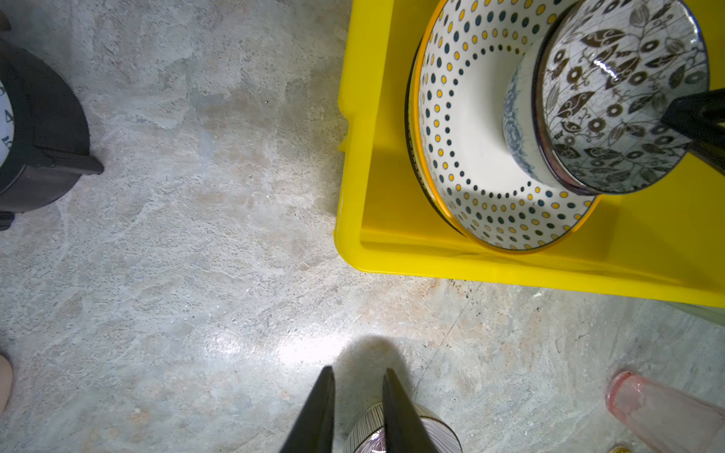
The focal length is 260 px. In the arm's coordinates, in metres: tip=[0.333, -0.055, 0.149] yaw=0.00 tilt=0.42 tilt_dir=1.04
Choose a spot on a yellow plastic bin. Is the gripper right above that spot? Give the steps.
Yellow plastic bin: pixel (353, 164)
Where the gripper would land: (319, 275)
Error right in the picture ≈ 0.010 m
Error up in the picture ≈ 0.079 m
Picture right, in the arm's axes = (cos(yaw), sin(yaw)) = (cos(0.00), sin(0.00)) = (1.000, 0.000)
Picture up, in the arm's axes = (-sin(yaw), cos(yaw)) = (0.000, 1.000)
Move = error right × picture right + error up × picture up = 0.010 × (1.000, 0.000) + 0.079 × (0.000, 1.000) = (0.010, 0.079) m
New position = tip + move = (0.333, -0.055) + (0.010, 0.079) = (0.343, 0.024) m
Length of the move = √(0.010² + 0.079²) = 0.080 m
Lined up (within 0.02 m)? 0.080 ≥ 0.02, so no
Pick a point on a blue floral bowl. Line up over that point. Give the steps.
Blue floral bowl: pixel (516, 129)
Where the gripper would land: (319, 275)
Error right in the picture ≈ 0.130 m
Error up in the picture ≈ 0.108 m
Picture right, in the arm's axes = (cos(yaw), sin(yaw)) = (cos(0.00), sin(0.00)) = (1.000, 0.000)
Picture up, in the arm's axes = (-sin(yaw), cos(yaw)) = (0.000, 1.000)
Move = error right × picture right + error up × picture up = 0.130 × (1.000, 0.000) + 0.108 × (0.000, 1.000) = (0.130, 0.108) m
New position = tip + move = (0.333, -0.055) + (0.130, 0.108) = (0.463, 0.053) m
Length of the move = √(0.130² + 0.108²) = 0.169 m
Lined up to begin with (within 0.02 m)? 0.169 ≥ 0.02, so no
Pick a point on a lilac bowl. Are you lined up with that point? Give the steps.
Lilac bowl: pixel (364, 431)
Where the gripper would land: (319, 275)
Error right in the picture ≈ 0.030 m
Error up in the picture ≈ -0.110 m
Picture right, in the arm's axes = (cos(yaw), sin(yaw)) = (cos(0.00), sin(0.00)) = (1.000, 0.000)
Picture up, in the arm's axes = (-sin(yaw), cos(yaw)) = (0.000, 1.000)
Move = error right × picture right + error up × picture up = 0.030 × (1.000, 0.000) + (-0.110) × (0.000, 1.000) = (0.030, -0.110) m
New position = tip + move = (0.333, -0.055) + (0.030, -0.110) = (0.363, -0.165) m
Length of the move = √(0.030² + (-0.110)²) = 0.114 m
Lined up (within 0.02 m)? 0.114 ≥ 0.02, so no
